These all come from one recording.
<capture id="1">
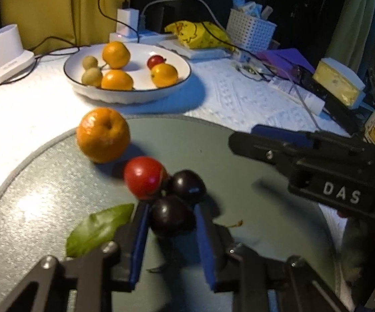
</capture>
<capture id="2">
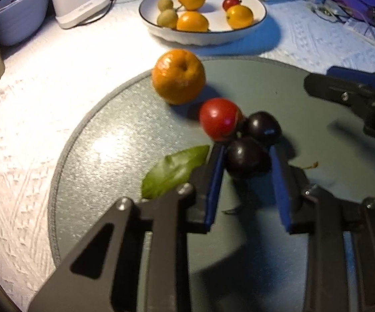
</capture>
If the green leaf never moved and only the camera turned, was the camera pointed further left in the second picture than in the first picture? Yes
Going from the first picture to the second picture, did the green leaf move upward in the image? Yes
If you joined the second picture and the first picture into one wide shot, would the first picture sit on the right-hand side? Yes
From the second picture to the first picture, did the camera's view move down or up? Up
